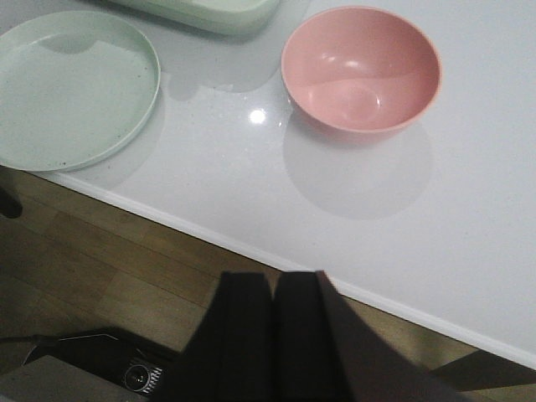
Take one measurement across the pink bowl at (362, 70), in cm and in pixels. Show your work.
Real size ≈ 13.7 cm
Opposite edges: (281, 69), (440, 69)
Size in the image = 440 - 281 = 159 px
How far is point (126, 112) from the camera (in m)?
0.393
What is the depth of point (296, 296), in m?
0.096
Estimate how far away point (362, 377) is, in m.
0.067
